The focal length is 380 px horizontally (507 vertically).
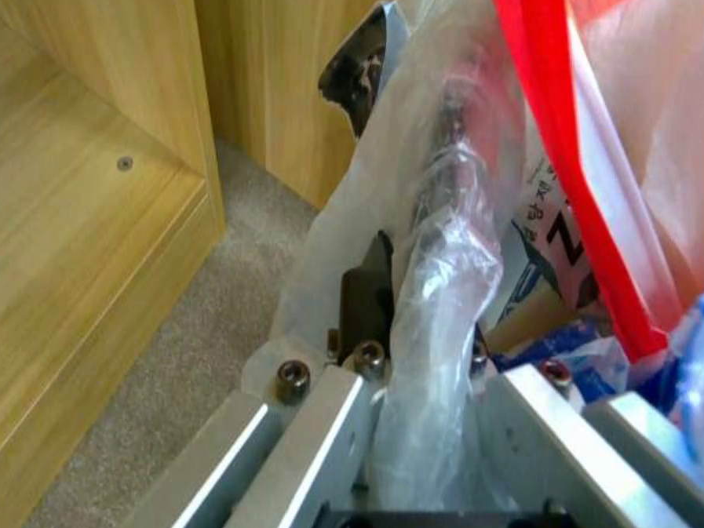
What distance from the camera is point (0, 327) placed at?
0.969ft

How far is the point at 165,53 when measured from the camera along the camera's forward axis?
29.8 centimetres

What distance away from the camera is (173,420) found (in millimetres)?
373

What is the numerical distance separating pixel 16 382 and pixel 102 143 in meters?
0.178

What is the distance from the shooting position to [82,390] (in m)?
0.326

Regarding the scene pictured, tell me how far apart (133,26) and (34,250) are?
165mm

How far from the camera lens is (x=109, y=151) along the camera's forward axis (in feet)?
1.215

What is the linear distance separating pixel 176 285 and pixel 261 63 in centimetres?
19.6

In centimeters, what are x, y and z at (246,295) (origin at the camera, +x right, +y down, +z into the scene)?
(-11.9, 2.7, 43.6)

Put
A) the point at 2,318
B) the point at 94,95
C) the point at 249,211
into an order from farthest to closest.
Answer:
the point at 249,211 > the point at 94,95 > the point at 2,318

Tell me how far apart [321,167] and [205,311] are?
17.8 cm

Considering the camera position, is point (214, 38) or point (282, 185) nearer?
point (214, 38)

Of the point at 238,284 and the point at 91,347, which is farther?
the point at 238,284

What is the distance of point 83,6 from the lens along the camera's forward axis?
1.042 ft

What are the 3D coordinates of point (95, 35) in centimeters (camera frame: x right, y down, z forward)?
(-22.3, -14.9, 33.2)

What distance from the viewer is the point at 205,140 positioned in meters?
0.351

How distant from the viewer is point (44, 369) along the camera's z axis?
0.951ft

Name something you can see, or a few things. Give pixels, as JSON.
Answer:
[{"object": "red wrapper", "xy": [581, 183]}, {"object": "bag", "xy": [439, 310]}]
